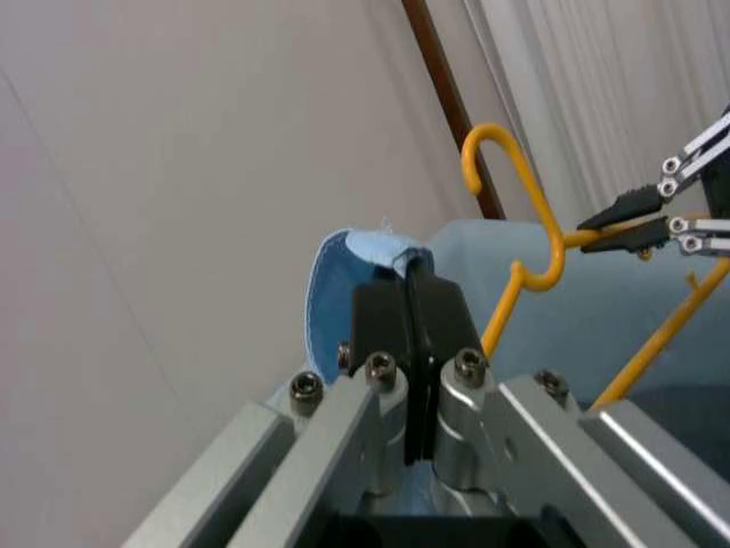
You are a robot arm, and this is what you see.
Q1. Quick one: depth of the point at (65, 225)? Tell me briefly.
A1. 52.2 centimeters, roughly.

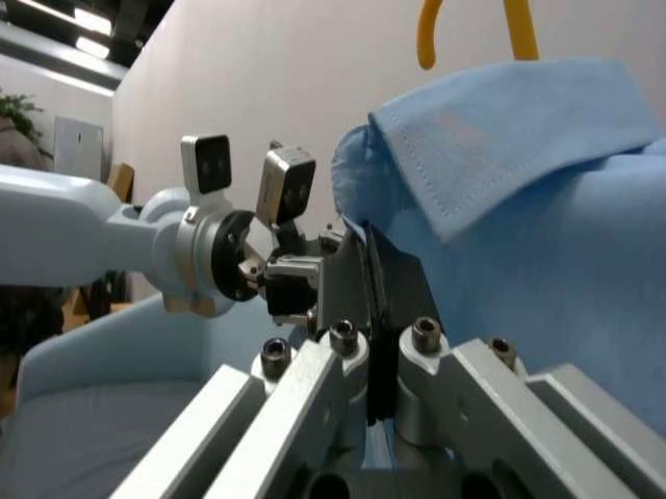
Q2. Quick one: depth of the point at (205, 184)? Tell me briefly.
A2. 33.4 centimeters, roughly.

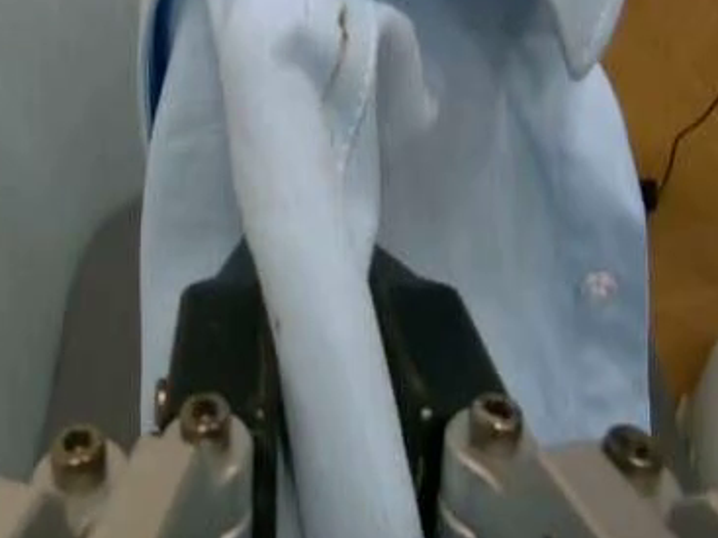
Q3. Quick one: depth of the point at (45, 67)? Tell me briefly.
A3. 63.9 centimeters, roughly.

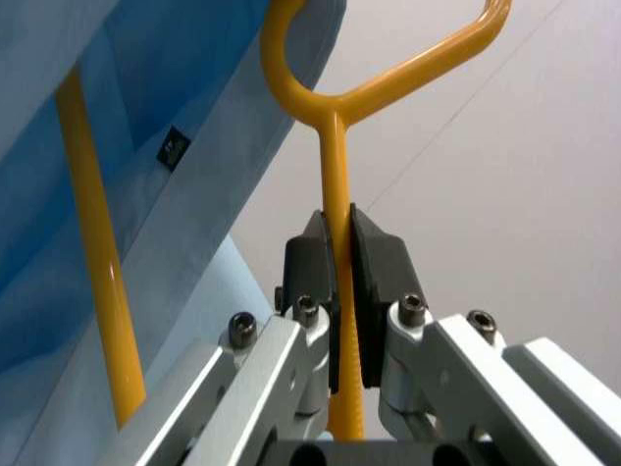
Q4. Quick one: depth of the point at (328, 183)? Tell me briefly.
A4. 13.3 centimeters, roughly.

